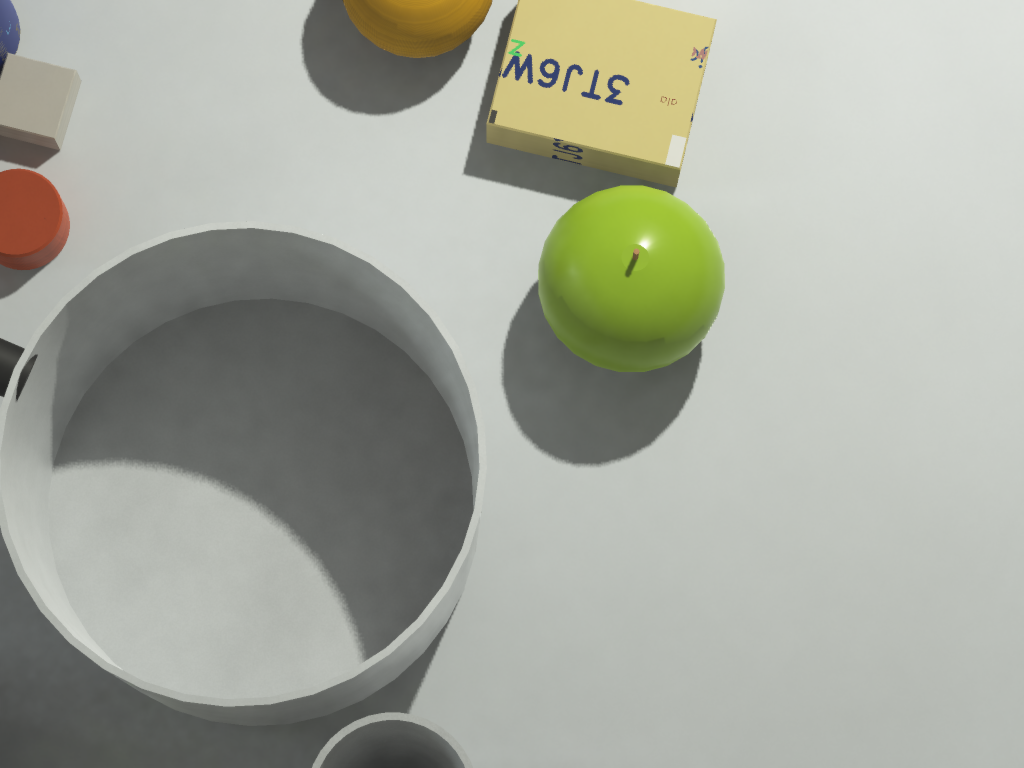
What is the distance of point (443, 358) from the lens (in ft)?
4.049

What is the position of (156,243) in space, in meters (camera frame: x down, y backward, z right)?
(-0.058, -1.206, -0.146)

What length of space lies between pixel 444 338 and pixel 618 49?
19.0 cm

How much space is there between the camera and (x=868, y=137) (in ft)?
4.388

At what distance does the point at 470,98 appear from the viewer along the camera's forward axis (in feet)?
4.396

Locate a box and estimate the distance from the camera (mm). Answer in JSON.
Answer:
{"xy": [602, 84], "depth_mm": 1310}

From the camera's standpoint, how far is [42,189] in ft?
4.277

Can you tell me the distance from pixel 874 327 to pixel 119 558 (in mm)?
352

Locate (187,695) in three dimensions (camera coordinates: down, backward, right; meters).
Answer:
(0.124, -1.168, -0.129)

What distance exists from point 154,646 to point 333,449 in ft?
0.383

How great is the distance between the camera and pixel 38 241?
1299 millimetres

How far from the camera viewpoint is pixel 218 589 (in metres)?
1.288

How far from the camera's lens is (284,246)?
122.9 centimetres

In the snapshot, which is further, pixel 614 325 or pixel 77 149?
pixel 77 149

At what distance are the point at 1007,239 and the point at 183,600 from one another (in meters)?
0.404

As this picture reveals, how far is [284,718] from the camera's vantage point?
1.247m
